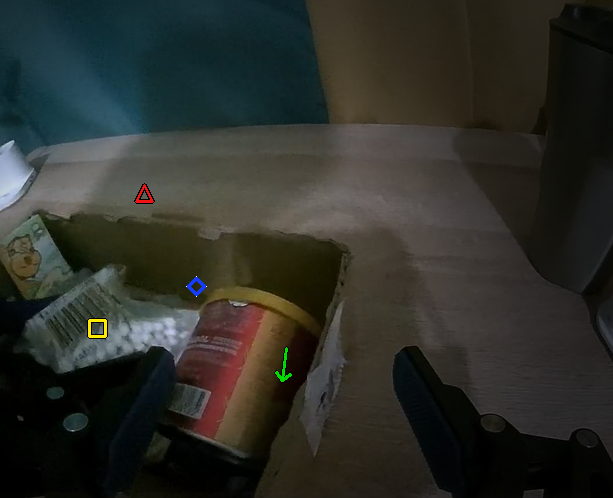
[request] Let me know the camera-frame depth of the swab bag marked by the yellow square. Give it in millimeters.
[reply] Approximately 135 mm
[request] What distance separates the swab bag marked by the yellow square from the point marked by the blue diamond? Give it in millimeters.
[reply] Approximately 78 mm
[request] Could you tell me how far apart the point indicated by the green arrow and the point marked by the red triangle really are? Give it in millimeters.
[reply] Approximately 305 mm
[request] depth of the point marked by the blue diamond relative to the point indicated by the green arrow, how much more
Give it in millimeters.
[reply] Approximately 88 mm
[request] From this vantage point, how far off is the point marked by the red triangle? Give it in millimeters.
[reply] Approximately 353 mm
